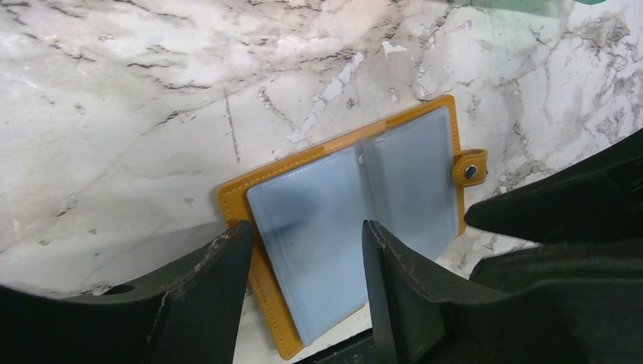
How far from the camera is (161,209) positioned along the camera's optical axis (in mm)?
136

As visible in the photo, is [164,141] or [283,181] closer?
[164,141]

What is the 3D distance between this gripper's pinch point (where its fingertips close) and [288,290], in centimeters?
4.5

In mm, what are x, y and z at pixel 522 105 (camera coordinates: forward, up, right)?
(259, 64, 158)

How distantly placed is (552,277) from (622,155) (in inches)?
2.58

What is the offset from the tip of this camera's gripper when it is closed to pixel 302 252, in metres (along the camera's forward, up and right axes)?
(0.023, -0.016, -0.004)

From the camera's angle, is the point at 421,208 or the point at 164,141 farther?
the point at 421,208

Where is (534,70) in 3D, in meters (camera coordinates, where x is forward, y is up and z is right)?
(0.257, 0.091, 0.166)

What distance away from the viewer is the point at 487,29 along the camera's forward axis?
8.62 inches

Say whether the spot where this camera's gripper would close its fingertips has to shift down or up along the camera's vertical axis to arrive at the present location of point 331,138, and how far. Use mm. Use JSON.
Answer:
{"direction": "up", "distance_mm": 44}

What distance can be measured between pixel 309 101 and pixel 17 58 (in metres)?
0.108

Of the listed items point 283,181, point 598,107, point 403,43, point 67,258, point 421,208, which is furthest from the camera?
point 598,107

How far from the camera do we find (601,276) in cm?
12.0

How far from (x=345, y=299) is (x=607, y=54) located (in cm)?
35.0

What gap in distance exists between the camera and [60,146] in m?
0.115

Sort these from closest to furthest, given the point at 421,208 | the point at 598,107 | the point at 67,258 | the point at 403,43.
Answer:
the point at 67,258 → the point at 403,43 → the point at 421,208 → the point at 598,107

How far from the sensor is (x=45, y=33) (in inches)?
4.20

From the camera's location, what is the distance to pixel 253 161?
15.3 centimetres

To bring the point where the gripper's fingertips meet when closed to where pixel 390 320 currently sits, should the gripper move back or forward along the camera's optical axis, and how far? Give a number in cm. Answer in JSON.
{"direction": "back", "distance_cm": 5.5}

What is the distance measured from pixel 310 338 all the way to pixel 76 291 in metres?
0.116

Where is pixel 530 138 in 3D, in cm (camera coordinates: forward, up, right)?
(27.5, 4.0, 17.4)

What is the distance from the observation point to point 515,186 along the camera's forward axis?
10.96 inches

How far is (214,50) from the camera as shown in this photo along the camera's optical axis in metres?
0.134

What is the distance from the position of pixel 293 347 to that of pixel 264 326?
0.86 inches

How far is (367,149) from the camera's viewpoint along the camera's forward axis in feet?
0.597

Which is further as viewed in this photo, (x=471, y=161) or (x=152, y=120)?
(x=471, y=161)

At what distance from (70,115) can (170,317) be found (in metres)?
0.091
